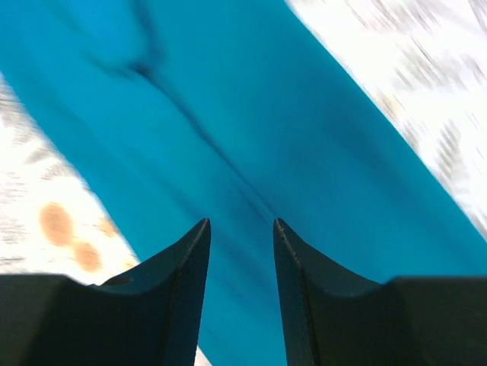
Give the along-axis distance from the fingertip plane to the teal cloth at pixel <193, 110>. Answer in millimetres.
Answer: Roughly 85 millimetres.
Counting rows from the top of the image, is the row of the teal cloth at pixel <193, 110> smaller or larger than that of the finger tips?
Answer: The row number is smaller for the teal cloth at pixel <193, 110>.
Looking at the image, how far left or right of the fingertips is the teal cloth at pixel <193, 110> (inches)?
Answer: My estimate is 1.3 inches left.
